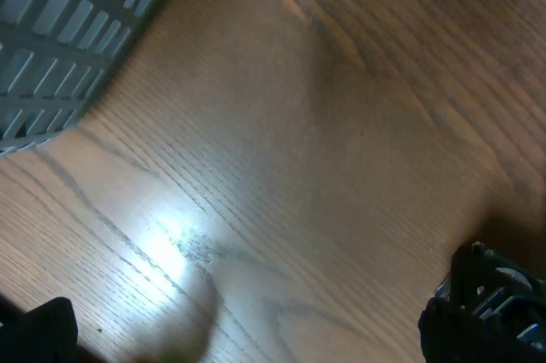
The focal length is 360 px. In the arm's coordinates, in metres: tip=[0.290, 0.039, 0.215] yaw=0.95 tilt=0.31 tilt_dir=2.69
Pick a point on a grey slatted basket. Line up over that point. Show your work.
Grey slatted basket: at (6, 59)
Where the gripper would land: (257, 193)
Gap right in the image ≈ -0.116 m
Gap up in the image ≈ 0.084 m
Image right, in the arm's axes = (cos(yaw), sin(yaw)) = (cos(0.95), sin(0.95)) = (0.582, 0.813)
Image up, in the arm's axes = (-sin(yaw), cos(yaw)) = (-0.813, 0.582)
Move = gap right × image right + gap up × image up = -0.116 × (0.582, 0.813) + 0.084 × (-0.813, 0.582) = (-0.136, -0.045) m
Target = tip + move = (0.290, 0.039) + (-0.136, -0.045) = (0.154, -0.006) m
Distance to move = √((-0.136)² + (-0.045)²) = 0.143 m
Lined up before the move (within 0.02 m)? 0.143 ≥ 0.02, so no
